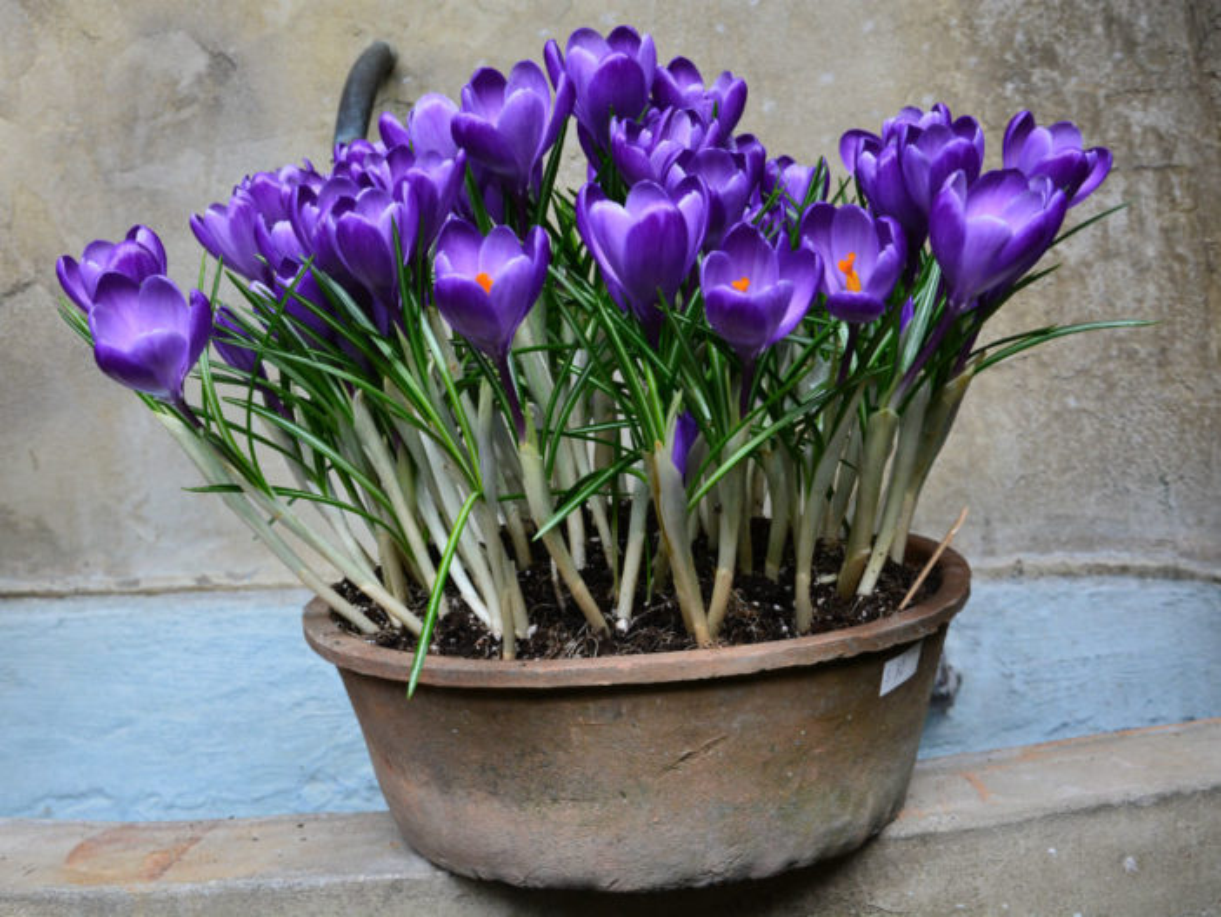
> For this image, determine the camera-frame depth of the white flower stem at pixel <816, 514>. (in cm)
about 74.4 cm
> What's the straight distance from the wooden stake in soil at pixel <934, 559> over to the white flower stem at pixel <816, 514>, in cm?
about 5.9 cm
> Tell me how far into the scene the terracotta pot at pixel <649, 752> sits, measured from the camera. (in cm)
about 70.9 cm
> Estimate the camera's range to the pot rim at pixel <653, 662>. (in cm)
about 69.5 cm
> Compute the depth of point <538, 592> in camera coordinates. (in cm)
about 79.5 cm
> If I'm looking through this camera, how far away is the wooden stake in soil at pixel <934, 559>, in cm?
about 76.4 cm
